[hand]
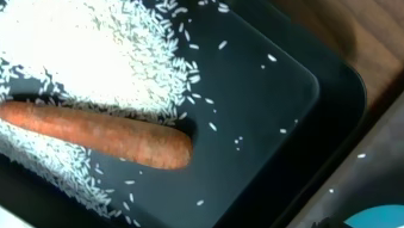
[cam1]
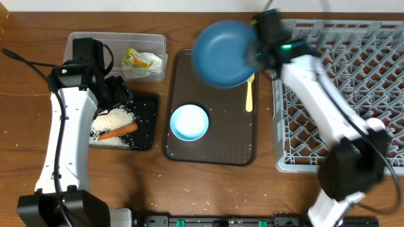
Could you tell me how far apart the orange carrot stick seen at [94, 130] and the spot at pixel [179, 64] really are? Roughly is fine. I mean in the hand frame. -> 0.07 m
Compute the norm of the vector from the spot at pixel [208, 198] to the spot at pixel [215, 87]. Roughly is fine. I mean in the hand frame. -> 0.08 m
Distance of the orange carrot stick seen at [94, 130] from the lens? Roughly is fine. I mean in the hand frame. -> 0.23 m
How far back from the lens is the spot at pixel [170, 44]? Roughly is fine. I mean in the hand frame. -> 0.25 m
